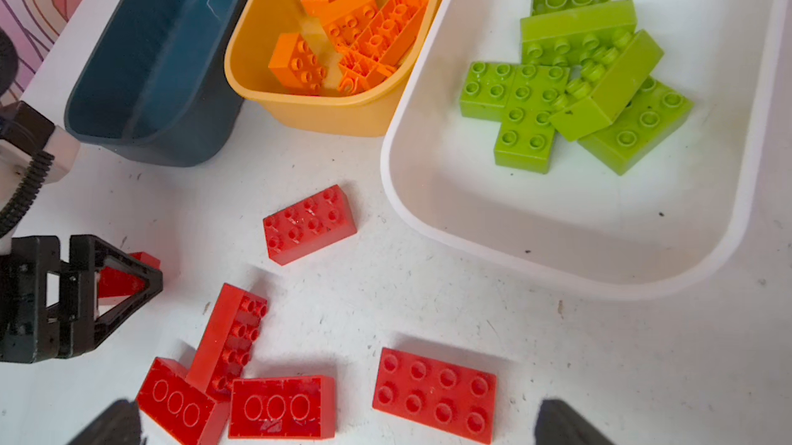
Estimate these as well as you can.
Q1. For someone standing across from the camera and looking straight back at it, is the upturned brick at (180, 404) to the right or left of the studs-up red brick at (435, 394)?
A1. right

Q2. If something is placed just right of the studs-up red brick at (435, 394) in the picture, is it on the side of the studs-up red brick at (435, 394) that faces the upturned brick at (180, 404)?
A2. no

